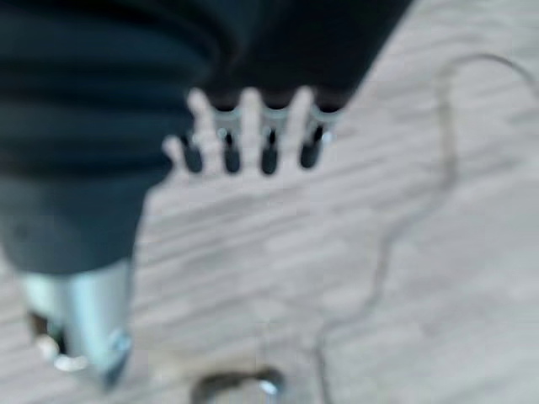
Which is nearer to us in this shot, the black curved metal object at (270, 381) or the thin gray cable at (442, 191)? the black curved metal object
